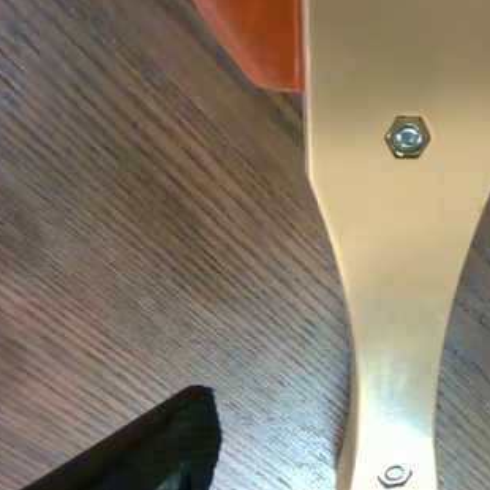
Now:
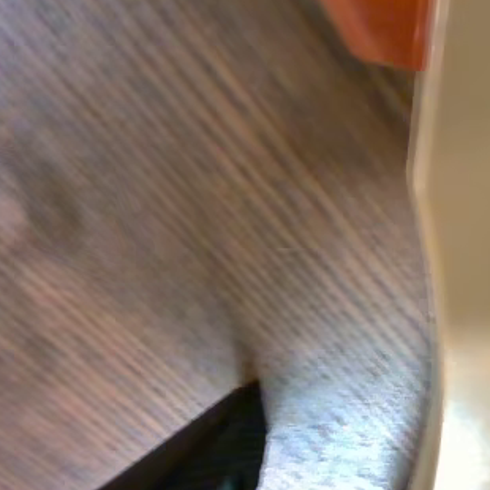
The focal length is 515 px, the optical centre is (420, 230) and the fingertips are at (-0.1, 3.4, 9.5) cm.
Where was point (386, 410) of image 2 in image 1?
[318, 368]
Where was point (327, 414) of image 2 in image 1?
[270, 378]
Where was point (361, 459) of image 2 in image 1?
[302, 414]
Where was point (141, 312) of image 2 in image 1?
[99, 307]
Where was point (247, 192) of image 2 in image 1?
[180, 197]
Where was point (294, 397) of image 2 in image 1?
[240, 366]
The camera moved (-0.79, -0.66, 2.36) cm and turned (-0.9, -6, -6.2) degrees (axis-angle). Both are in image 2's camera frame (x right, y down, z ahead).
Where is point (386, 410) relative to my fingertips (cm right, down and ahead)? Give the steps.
Match in image 1: (318, 368)
Lens distortion: small
Corrected for the turn = (318, 368) rotated by (0.9, 6, 6.2) degrees = (360, 349)
Shift in y = 349 − 410 = -61 px
Pixels from centre = 349 − 230 = 119 px
Depth = (focal length × move down − pixels from centre × move ahead) ÷ shift = (515 × (-0.66) − 119 × 2.36) ÷ (-61) = (-339.9 − 280.84) ÷ (-61) = -620.74 ÷ (-61) = 10.2 cm
Right of the camera = (x − centre x) × depth ÷ focal length = (386 − 420) × 10.2 ÷ 515 = -0.7 cm
Down from the camera = (y − centre y) × depth ÷ focal length = (410 − 230) × 10.2 ÷ 515 = 3.6 cm
From the fingertips = (right, down, depth) − fingertips = (-0.7, 3.6, 10.2) − (-0.1, 3.4, 9.5) = (-0.6, 0.2, 0.7) cm
Between the fingers? maybe
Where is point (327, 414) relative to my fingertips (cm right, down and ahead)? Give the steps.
Match in image 1: (270, 378)
Lens distortion: small
Corrected for the turn = (270, 378) rotated by (0.9, 6, 6.2) degrees = (313, 352)
Shift in y = 352 − 414 = -62 px
Pixels from centre = 352 − 230 = 122 px
Depth = (focal length × move down − pixels from centre × move ahead) ÷ shift = (515 × (-0.66) − 122 × 2.36) ÷ (-62) = (-339.9 − 287.92) ÷ (-62) = -627.82 ÷ (-62) = 10.1 cm
Right of the camera = (x − centre x) × depth ÷ focal length = (327 − 420) × 10.1 ÷ 515 = -1.8 cm
Down from the camera = (y − centre y) × depth ÷ focal length = (414 − 230) × 10.1 ÷ 515 = 3.6 cm
From the fingertips = (right, down, depth) − fingertips = (-1.8, 3.6, 10.1) − (-0.1, 3.4, 9.5) = (-1.7, 0.2, 0.6) cm
Between the fingers? yes
